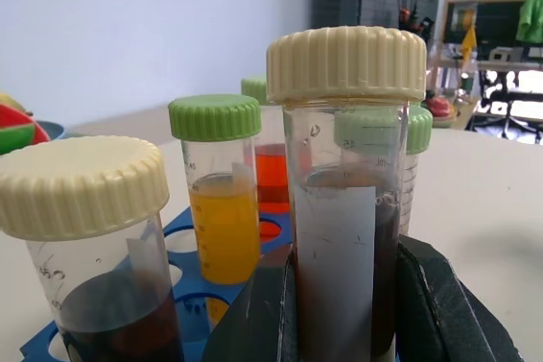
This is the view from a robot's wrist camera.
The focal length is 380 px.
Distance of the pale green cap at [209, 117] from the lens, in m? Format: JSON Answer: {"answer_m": 0.136}
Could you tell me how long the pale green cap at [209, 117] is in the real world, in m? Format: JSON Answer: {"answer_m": 0.033}
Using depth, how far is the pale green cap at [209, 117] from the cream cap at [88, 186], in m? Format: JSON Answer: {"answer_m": 0.068}
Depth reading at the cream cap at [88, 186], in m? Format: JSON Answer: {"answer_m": 0.075}
